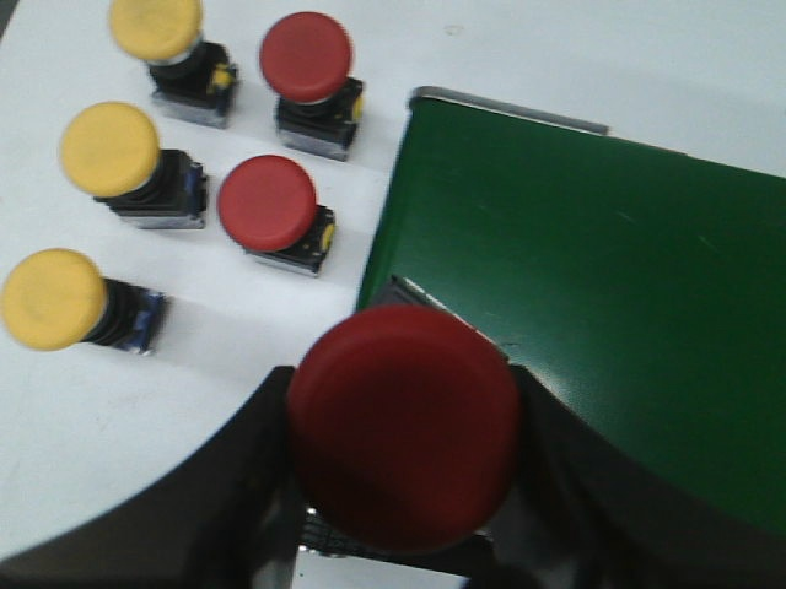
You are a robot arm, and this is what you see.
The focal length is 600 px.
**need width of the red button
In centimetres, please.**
3.7cm

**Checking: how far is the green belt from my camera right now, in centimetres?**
22.9cm

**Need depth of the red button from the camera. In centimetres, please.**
9.7cm

